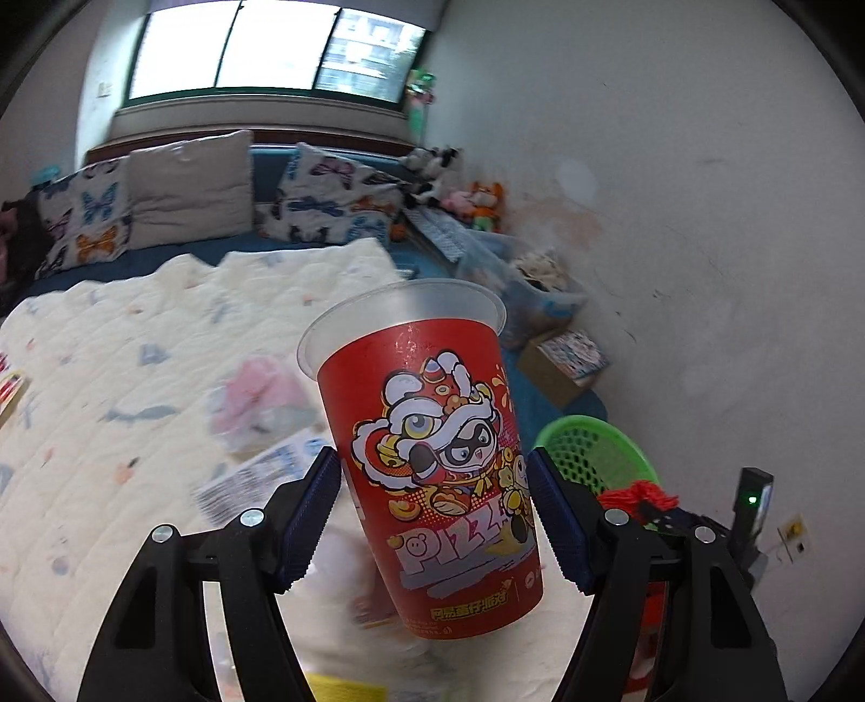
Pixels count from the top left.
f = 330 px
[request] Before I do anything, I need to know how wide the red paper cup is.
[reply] Around 2.3in.
